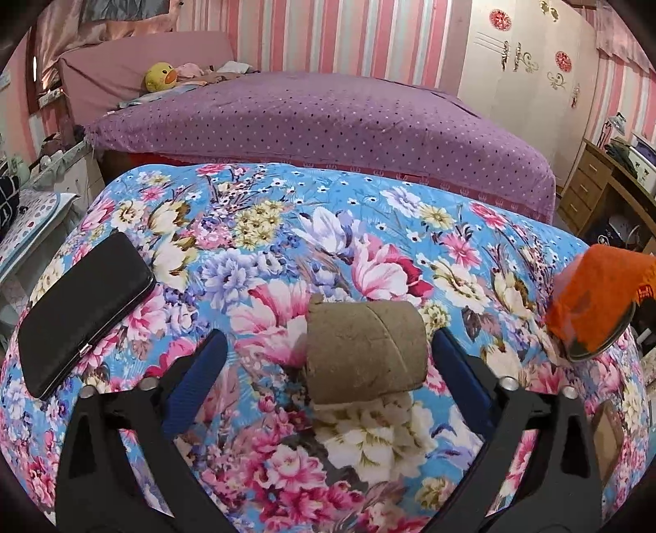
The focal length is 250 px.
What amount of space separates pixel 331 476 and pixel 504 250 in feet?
0.727

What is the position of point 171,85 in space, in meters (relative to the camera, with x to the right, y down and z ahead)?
(-1.014, -1.144, 1.116)

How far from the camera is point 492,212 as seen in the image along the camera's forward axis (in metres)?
0.225

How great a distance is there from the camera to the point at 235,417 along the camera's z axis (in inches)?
4.10

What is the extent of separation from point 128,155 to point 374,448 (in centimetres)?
124.4

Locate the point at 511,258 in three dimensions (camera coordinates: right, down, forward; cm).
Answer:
(16.8, -0.2, 18.8)

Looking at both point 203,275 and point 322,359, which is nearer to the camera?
point 322,359

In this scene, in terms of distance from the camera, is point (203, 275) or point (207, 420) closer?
point (207, 420)

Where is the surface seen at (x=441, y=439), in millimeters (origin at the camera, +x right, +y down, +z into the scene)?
(60, 95, 99)

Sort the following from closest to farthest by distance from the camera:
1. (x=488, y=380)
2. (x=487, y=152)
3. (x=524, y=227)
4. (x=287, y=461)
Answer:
1. (x=488, y=380)
2. (x=287, y=461)
3. (x=524, y=227)
4. (x=487, y=152)

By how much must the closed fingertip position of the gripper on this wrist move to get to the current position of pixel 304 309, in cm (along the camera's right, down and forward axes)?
(-1.3, -0.6, 1.9)

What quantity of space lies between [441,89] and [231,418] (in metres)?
2.767

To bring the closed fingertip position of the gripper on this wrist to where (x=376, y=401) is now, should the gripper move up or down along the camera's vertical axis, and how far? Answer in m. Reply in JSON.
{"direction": "down", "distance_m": 0.038}

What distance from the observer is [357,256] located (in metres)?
0.177

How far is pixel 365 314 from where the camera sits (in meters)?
0.113

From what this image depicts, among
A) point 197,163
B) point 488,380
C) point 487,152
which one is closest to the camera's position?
point 488,380

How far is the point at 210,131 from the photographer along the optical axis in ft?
2.329

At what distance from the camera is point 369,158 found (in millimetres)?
726

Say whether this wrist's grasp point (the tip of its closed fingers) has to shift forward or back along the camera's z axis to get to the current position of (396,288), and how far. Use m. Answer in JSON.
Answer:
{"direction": "forward", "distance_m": 0.032}

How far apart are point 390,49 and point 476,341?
2.743m

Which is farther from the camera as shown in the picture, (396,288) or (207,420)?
(396,288)

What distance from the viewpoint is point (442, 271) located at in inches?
6.85

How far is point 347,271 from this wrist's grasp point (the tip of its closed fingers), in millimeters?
50

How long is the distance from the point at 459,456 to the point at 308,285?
139 mm

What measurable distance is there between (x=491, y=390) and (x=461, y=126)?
2.882 feet

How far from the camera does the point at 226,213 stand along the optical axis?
20.1cm

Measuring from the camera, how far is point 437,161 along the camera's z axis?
0.696m
